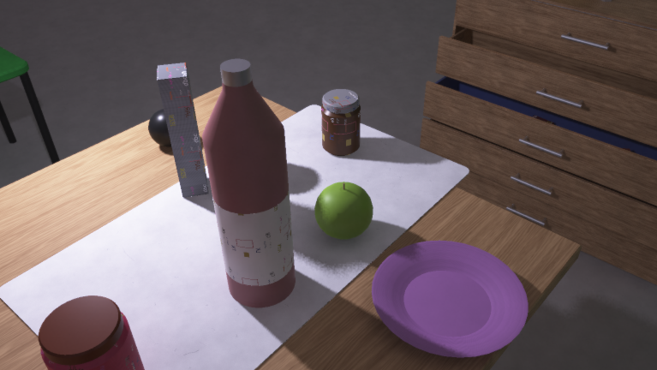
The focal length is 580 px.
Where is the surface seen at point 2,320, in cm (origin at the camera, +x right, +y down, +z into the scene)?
(-40.6, 16.9, 72.9)

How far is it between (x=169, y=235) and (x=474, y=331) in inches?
17.52

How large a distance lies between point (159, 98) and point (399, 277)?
2.173 meters

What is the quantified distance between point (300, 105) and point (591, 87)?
132.5 centimetres

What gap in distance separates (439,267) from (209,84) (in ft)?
7.251

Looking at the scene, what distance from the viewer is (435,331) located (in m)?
0.699

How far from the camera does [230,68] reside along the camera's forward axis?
0.577 meters

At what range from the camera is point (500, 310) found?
71.7 centimetres

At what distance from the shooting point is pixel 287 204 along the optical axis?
0.674 m

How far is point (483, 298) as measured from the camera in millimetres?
739

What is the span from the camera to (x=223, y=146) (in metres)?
0.596

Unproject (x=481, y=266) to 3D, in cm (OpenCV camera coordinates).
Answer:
(20.4, 10.9, 77.1)

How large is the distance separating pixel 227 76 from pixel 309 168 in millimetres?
412

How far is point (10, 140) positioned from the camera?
239.2 cm

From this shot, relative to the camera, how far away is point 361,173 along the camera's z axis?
96.0cm

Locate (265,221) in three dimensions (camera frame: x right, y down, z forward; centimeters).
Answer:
(-7.1, 4.1, 65.3)

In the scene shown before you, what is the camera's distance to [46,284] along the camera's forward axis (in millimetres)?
773
